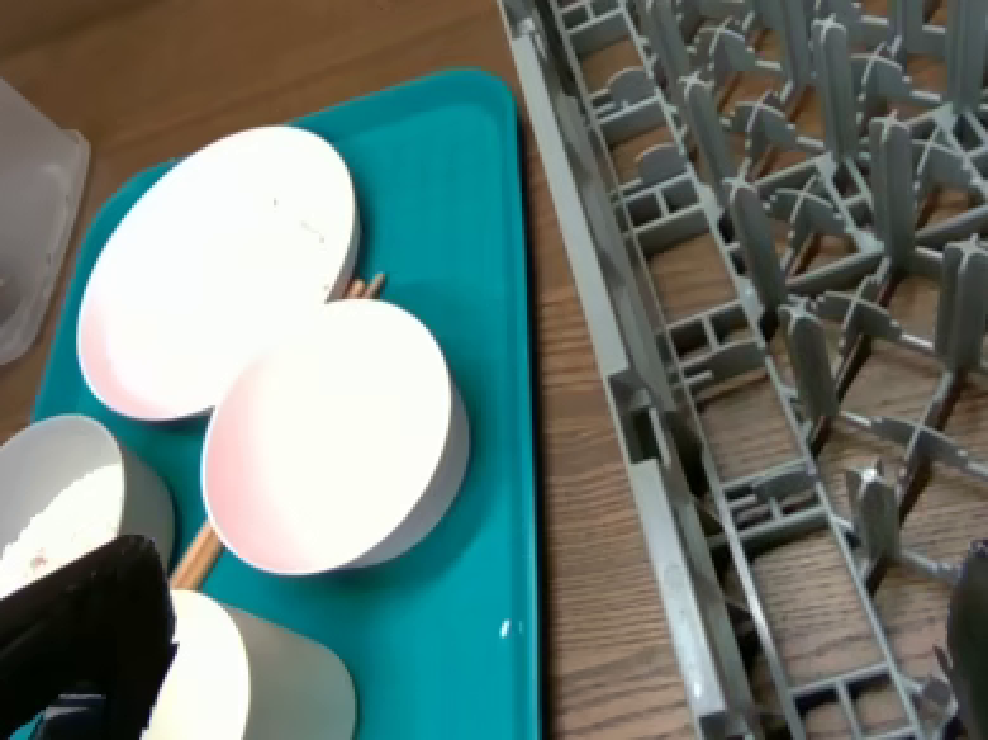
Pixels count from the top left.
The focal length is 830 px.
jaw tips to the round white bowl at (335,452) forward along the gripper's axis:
24 cm
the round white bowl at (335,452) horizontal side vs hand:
left
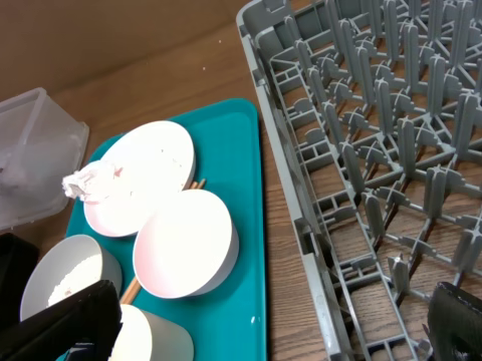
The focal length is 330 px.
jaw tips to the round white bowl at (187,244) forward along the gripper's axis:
24 cm
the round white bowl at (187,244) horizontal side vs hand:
left
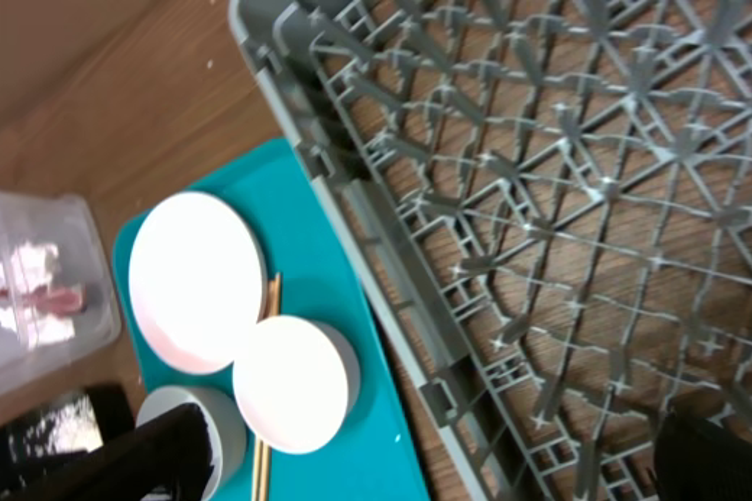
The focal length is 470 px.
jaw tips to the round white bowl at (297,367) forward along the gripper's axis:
28 cm
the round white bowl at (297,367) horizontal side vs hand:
left
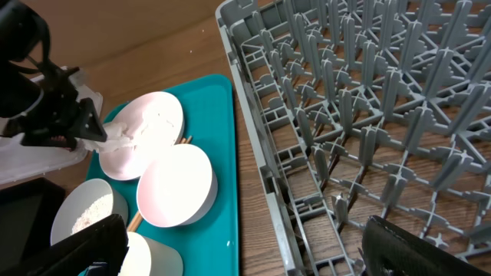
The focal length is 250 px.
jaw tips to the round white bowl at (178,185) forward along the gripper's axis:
24 cm
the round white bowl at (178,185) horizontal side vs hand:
left
